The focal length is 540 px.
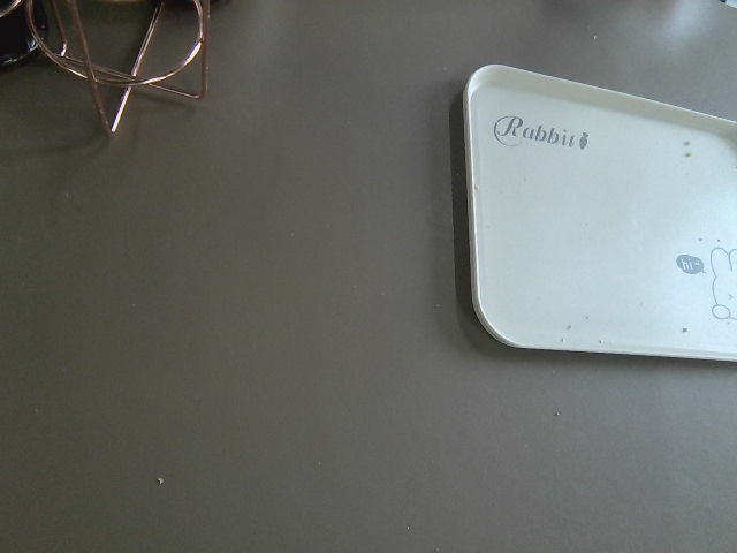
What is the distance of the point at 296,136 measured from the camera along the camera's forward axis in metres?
0.360

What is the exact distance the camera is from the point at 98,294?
296 millimetres

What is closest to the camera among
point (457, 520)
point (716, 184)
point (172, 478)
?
point (172, 478)

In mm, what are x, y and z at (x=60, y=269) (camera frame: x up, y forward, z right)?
(6, 294, -169)

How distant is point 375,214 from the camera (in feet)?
1.186

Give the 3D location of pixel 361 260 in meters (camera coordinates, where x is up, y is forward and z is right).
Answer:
(0.012, 0.348, -0.005)

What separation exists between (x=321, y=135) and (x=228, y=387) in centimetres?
17.8

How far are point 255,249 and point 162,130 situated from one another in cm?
9.4

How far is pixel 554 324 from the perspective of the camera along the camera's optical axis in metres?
0.378

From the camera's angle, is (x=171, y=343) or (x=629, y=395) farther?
(x=629, y=395)

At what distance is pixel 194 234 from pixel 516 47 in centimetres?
30.7

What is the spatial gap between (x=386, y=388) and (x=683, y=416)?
9.05 inches

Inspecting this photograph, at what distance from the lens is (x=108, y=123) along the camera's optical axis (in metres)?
0.322

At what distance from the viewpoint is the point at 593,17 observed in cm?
48.5

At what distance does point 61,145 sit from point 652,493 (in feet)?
1.439

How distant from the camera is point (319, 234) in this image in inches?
13.59

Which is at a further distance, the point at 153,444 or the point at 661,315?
the point at 661,315

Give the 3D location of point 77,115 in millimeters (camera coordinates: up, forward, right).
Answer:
(98, 320, -174)

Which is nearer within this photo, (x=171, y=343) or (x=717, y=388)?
(x=171, y=343)

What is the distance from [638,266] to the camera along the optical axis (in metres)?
0.417

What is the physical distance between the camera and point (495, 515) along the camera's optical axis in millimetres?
327

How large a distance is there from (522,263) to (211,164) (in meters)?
0.223

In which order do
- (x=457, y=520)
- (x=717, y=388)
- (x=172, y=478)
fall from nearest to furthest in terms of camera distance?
(x=172, y=478), (x=457, y=520), (x=717, y=388)
